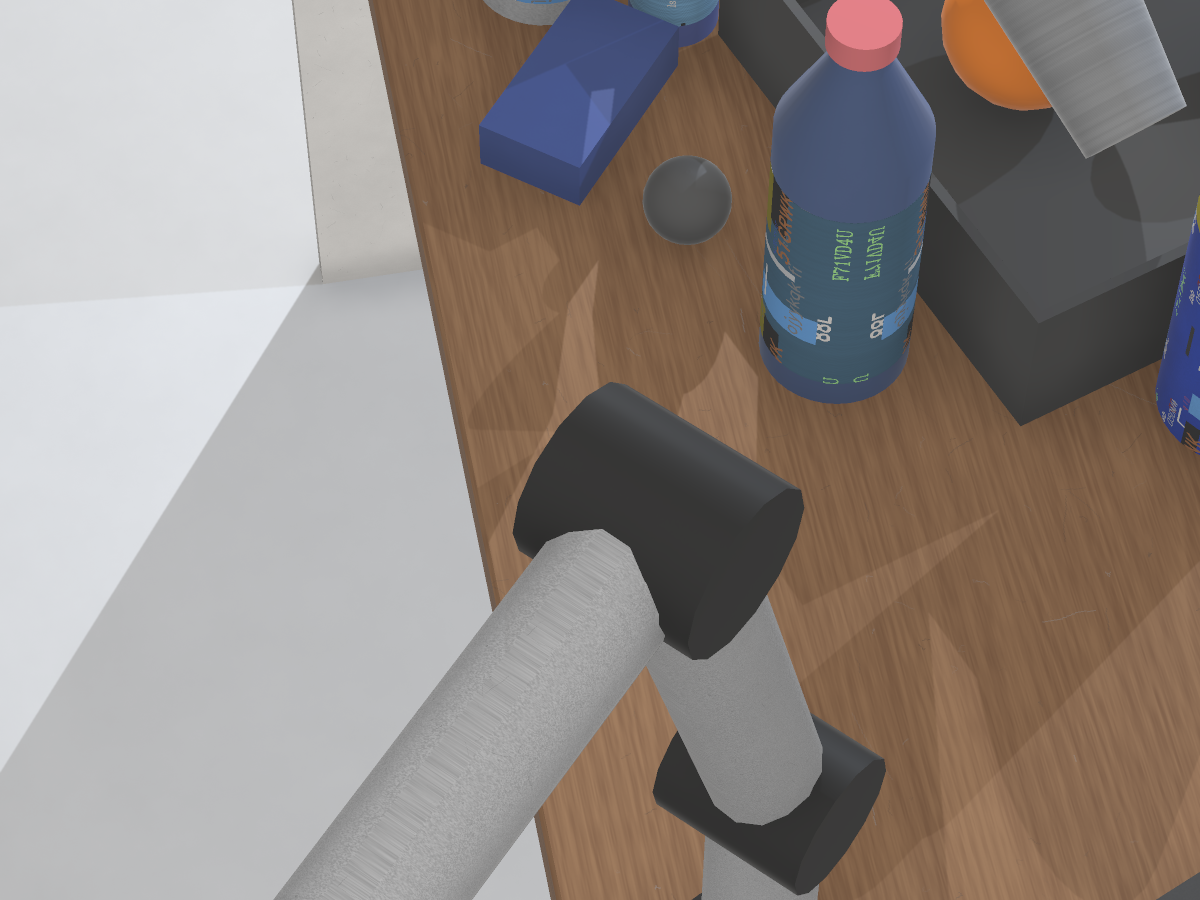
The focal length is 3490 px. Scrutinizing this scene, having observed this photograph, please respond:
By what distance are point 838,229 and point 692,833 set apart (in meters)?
0.253

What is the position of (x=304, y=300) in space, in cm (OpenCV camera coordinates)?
(-21.8, -11.0, 257.4)

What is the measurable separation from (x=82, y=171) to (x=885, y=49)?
137.4cm

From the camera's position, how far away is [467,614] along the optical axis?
2.418m

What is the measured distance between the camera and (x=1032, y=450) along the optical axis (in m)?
1.513

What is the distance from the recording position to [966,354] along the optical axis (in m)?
1.541

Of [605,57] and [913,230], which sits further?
[605,57]

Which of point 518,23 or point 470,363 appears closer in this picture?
point 470,363

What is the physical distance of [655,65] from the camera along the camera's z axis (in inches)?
63.28

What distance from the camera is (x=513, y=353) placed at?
1542mm

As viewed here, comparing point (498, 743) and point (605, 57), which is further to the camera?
point (605, 57)

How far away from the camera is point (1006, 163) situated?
1601mm

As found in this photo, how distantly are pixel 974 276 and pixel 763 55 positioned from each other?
17.7 cm

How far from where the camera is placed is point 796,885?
3.936ft

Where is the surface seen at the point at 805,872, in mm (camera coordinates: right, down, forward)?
(71, 146, 1201)

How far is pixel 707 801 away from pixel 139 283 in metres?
1.452

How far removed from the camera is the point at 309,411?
2.516 m
